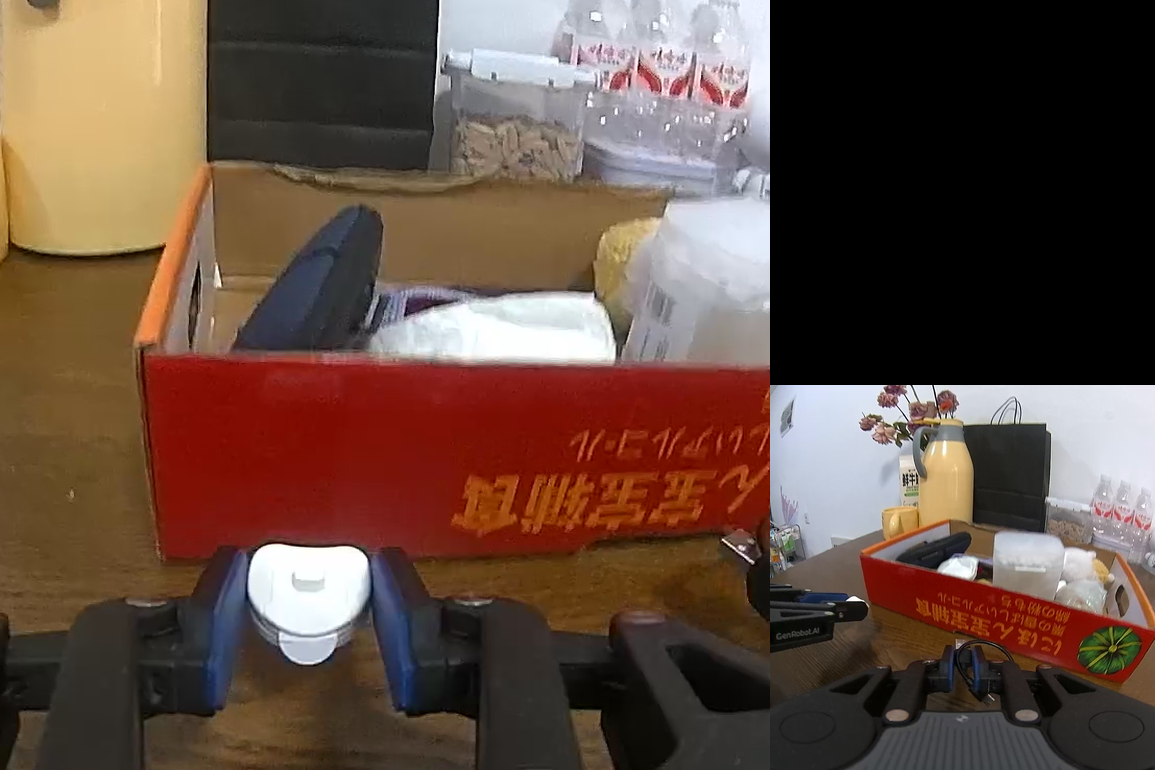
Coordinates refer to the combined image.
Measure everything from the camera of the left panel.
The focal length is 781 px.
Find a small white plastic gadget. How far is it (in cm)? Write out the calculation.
Pixel: (308, 599)
Edges: (306, 666), (310, 547)
Apparent span = √((310 - 306)² + (666 - 547)²) = 119 px
Actual span ≈ 2.3 cm
Depth = focal length · actual span / apparent span = 781 · 2.3 / 119 = 15.1 cm
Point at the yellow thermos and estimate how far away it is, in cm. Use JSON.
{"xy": [99, 65], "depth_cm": 41.8}
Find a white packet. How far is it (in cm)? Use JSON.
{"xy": [500, 331], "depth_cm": 25.0}
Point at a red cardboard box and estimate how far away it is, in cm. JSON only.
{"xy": [568, 456], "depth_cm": 21.0}
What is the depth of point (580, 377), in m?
0.197
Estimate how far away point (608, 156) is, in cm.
57.5
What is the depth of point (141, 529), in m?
0.241
